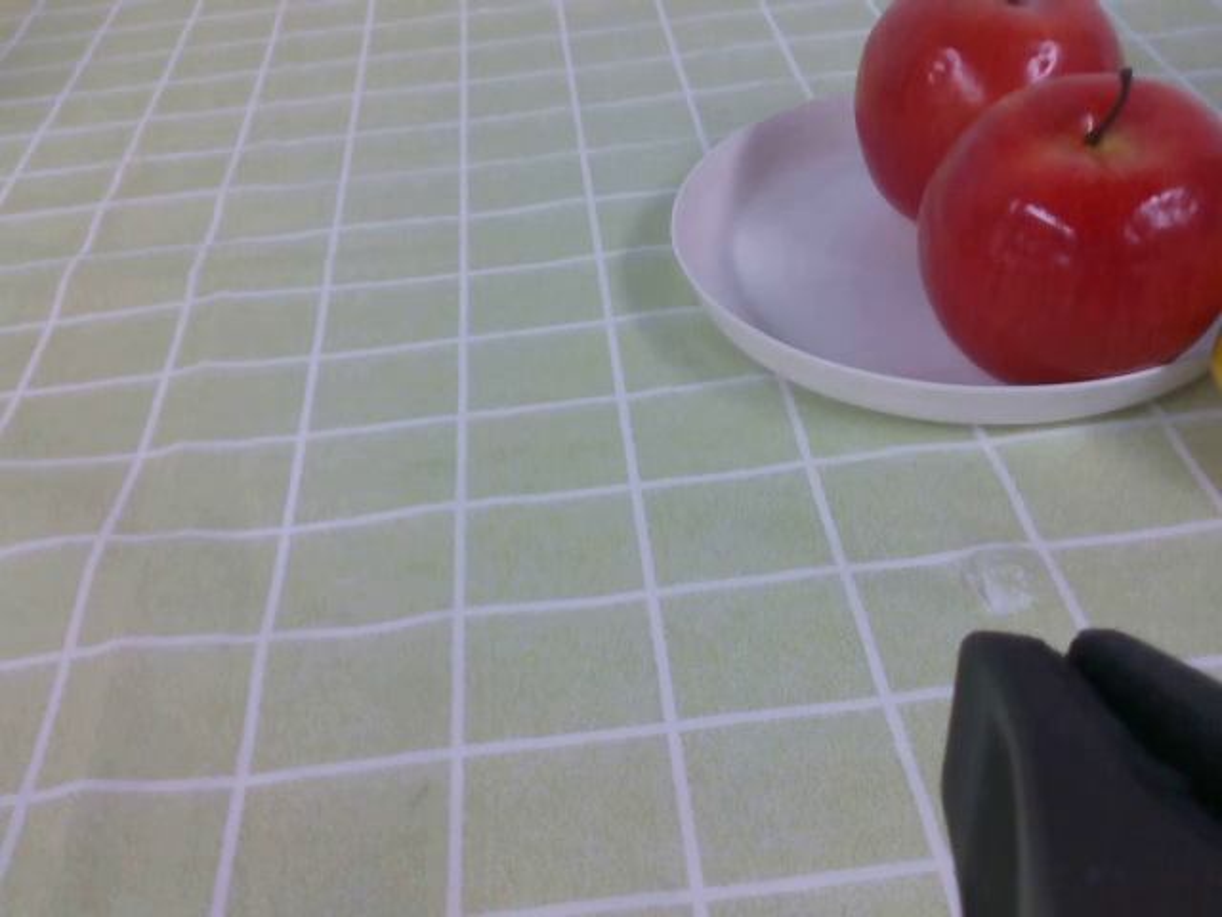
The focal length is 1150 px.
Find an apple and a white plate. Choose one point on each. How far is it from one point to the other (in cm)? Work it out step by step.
Apple: pixel (1072, 214), depth ≈ 27.9 cm
White plate: pixel (795, 256), depth ≈ 39.1 cm
Difference across the image ≈ 4.9 cm
Depth difference = 39.1 − 27.9 = 11.2 cm
Distance = √(difference across the image² + depth difference²) = √(4.9² + 11.2²) = 12.2 cm
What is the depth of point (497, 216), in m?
0.438
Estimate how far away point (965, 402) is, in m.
0.307
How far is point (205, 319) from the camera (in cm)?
40.7
